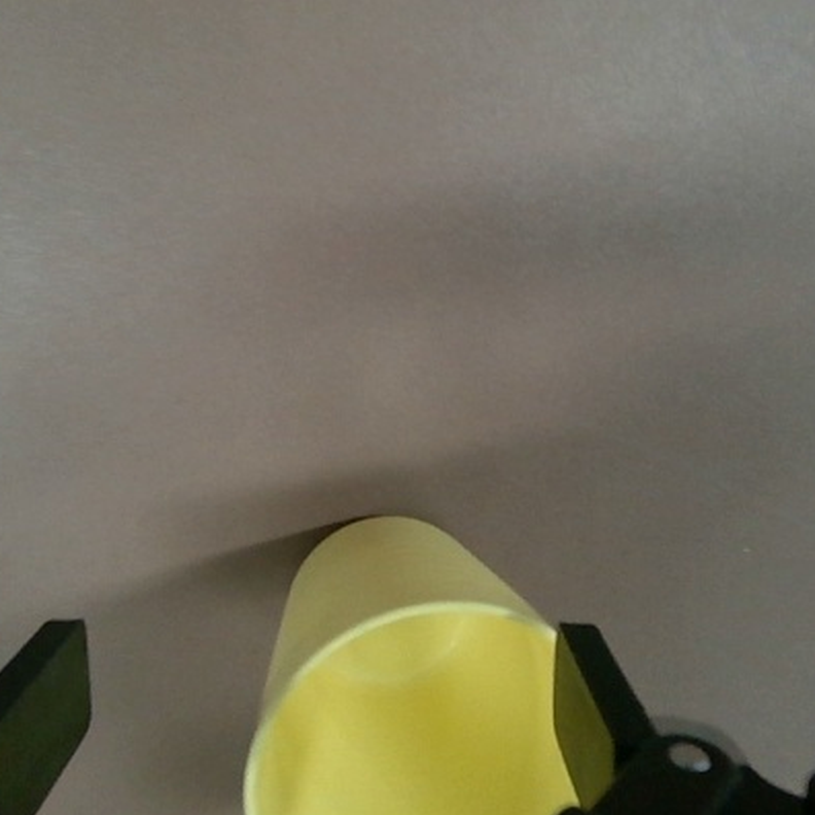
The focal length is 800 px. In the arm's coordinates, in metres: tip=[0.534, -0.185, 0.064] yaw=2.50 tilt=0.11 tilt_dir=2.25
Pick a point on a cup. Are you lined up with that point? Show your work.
Cup: at (402, 739)
Where the gripper would land: (313, 590)
Gap right in the image: about 0.022 m
Gap up in the image: about -0.041 m
Image right, in the arm's axes = (cos(yaw), sin(yaw)) = (cos(2.50), sin(2.50)) = (-0.801, 0.598)
Image up, in the arm's axes = (-sin(yaw), cos(yaw)) = (-0.598, -0.801)
Move = gap right * image right + gap up * image up = 0.022 * (-0.801, 0.598) + (-0.041) * (-0.598, -0.801) = (0.007, 0.046) m
New position = tip + move = (0.534, -0.185) + (0.007, 0.046) = (0.541, -0.139) m
Distance to move = sqrt(0.007^2 + 0.046^2) = 0.047 m
Lined up (within 0.02 m)? 0.047 >= 0.02, so no
